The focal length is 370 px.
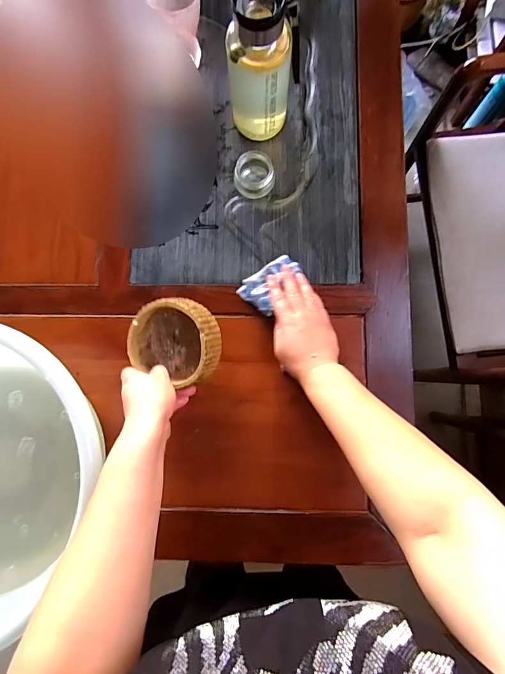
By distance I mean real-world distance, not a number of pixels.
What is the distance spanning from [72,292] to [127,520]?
0.383 meters

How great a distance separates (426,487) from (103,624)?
11.58 inches

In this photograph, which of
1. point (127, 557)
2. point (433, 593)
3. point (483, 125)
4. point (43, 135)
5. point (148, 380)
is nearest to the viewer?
point (433, 593)

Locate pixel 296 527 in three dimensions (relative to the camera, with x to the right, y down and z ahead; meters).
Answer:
(0.063, 0.275, 0.527)

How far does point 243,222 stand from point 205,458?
374 millimetres

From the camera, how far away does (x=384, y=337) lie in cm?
55.2

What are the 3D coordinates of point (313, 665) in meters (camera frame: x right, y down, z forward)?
(0.039, 0.210, 0.234)

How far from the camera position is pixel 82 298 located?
58.4 centimetres

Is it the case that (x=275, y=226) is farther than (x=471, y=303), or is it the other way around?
(x=471, y=303)

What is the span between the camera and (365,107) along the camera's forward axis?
59.6 centimetres

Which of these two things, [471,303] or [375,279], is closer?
[375,279]

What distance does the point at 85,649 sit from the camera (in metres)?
0.285

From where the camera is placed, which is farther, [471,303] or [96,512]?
[471,303]

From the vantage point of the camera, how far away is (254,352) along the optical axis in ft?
1.823

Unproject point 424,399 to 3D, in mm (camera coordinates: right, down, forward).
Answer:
(592, 217, 1262)

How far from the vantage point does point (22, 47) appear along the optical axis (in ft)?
2.136

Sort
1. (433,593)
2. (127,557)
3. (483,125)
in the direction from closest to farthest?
1. (433,593)
2. (127,557)
3. (483,125)

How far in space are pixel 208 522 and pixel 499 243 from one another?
31.89 inches

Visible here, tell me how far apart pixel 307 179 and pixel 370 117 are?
0.467 feet

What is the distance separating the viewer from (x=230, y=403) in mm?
557

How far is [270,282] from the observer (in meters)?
0.551

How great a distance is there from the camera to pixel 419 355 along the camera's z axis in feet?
3.583

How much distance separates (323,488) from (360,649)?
0.995 feet
